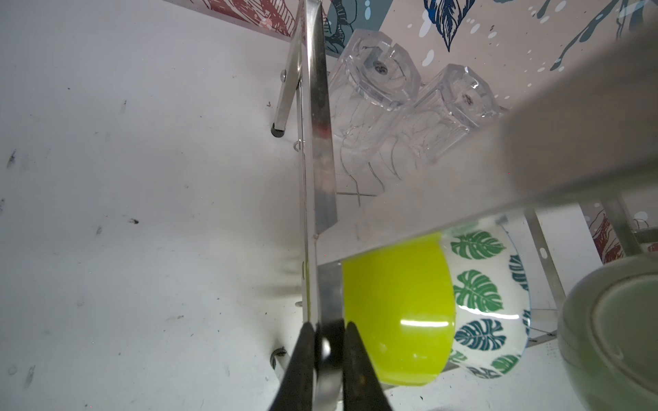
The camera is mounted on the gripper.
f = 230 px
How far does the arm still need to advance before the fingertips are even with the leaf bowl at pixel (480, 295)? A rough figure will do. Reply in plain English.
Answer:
1 inch from the fingertips.
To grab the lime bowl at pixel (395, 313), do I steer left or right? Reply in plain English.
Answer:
It's right for the lime bowl at pixel (395, 313).
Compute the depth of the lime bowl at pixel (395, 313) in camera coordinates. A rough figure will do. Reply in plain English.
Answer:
Somewhere near 4 inches.
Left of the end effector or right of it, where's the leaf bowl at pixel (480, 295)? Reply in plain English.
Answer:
Right, judging by the image.
